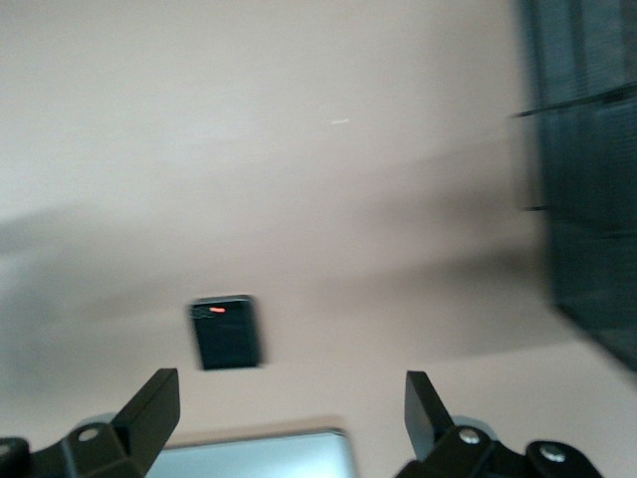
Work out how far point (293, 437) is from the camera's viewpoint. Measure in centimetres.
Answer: 45 cm
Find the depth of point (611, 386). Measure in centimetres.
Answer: 40 cm
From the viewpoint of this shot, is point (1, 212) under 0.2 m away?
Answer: no
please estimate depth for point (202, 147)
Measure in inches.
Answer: 15 in
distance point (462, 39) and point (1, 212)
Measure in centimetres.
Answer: 52 cm
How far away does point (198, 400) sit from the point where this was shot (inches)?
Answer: 18 in
